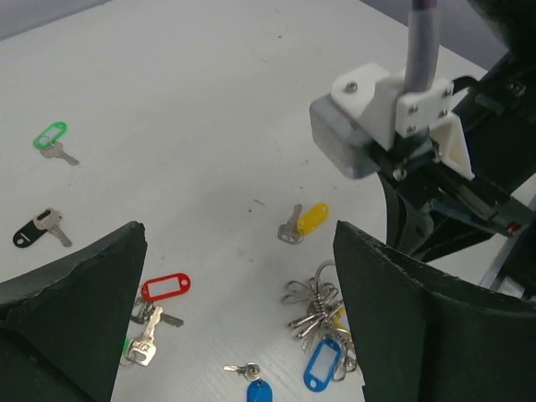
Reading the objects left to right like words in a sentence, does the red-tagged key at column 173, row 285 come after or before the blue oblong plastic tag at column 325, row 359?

Before

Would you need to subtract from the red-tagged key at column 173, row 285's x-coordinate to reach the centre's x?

No

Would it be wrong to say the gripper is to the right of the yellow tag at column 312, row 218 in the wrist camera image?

Yes

